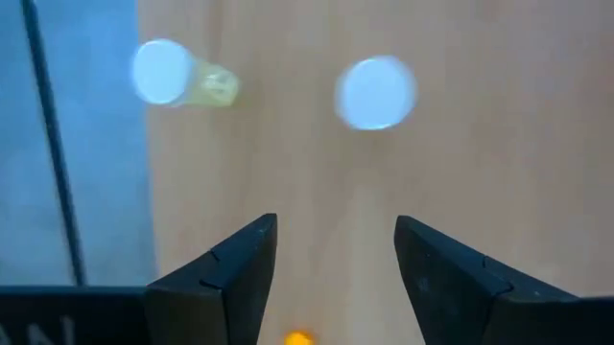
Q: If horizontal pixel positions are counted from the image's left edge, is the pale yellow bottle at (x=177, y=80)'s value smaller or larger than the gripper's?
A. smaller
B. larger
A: A.
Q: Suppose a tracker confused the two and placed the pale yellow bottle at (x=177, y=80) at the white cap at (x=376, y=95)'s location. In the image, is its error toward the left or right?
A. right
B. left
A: A.
